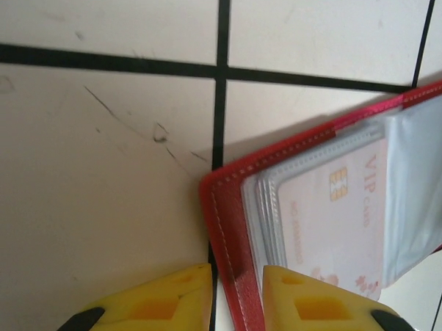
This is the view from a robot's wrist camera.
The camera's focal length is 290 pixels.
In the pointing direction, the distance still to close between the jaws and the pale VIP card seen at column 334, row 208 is 1 in.
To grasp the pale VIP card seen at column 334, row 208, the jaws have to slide right.
